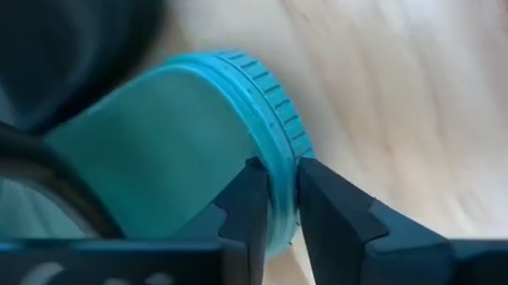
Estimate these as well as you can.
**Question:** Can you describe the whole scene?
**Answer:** Two dark gripper fingers meet at the rim of a teal, plastic-looking object with a ridged edge. Blurry dark objects are at the left side of the view. The background is a pale, wood-like surface.

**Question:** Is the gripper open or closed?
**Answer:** Nearly closed, on a teal rim

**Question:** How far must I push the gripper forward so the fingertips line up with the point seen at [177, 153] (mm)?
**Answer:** About 18 millimeters along the axis.

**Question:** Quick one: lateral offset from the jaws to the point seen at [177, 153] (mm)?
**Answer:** It comes to 38 millimeters to the left.

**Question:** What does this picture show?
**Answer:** It shows a close-up of a dark gripper pinching the edge of a teal object with a ridged rim, over a light wood-like surface.

